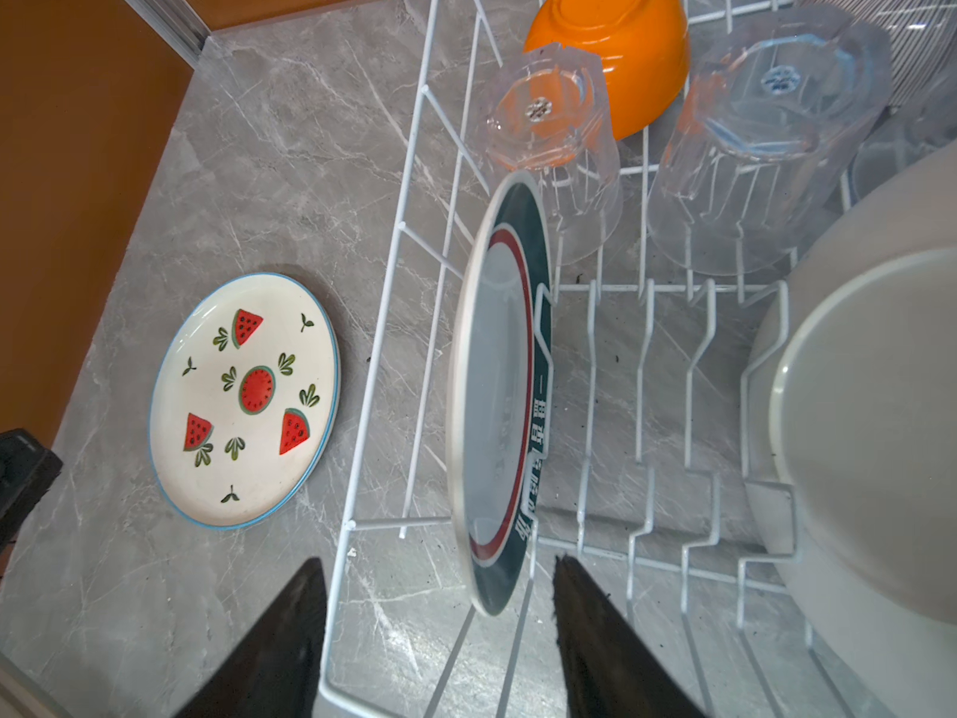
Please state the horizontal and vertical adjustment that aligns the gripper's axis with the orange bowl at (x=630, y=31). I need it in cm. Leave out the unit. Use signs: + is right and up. (11.7, 13.7)
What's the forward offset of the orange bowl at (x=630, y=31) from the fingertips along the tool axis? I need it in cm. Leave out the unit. 22.9
